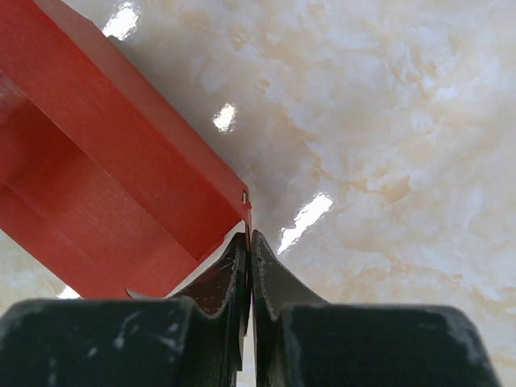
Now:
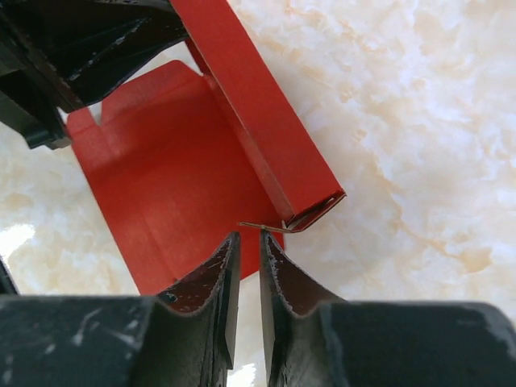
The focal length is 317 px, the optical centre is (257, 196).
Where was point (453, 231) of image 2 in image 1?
[373, 168]
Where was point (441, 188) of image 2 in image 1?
[356, 126]
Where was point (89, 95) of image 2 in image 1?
moved
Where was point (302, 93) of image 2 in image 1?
[189, 48]
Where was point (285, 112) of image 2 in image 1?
[141, 127]
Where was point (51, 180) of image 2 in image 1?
out of view
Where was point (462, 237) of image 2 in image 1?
[382, 172]
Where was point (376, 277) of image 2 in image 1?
[307, 228]
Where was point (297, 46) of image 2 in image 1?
out of view
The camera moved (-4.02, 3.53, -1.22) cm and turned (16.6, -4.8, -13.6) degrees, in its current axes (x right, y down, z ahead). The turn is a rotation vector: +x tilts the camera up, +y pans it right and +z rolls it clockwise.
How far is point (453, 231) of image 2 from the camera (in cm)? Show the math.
Match in image 1: (373, 168)
Lens distortion: small
Without the rotation = (373, 168) rotated by (-16.6, 4.8, 13.6) degrees = (400, 294)
Shift in y = 294 - 231 = 63 px
Pixels from centre = 294 - 196 = 98 px
Depth = (focal length · move down - pixels from centre · move ahead) / shift = (317 · 3.53 - 98 · (-1.22)) / 63 = (1119.01 - (-119.56)) / 63 = 1238.57 / 63 = 19.7 cm
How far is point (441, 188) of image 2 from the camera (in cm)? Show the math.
Match in image 1: (356, 126)
Lens distortion: small
Without the rotation = (356, 126) rotated by (-16.6, 4.8, 13.6) degrees = (388, 246)
Shift in y = 246 - 188 = 58 px
Pixels from centre = 246 - 196 = 50 px
Depth = (focal length · move down - pixels from centre · move ahead) / shift = (317 · 3.53 - 50 · (-1.22)) / 58 = (1119.01 - (-61)) / 58 = 1180.01 / 58 = 20.3 cm
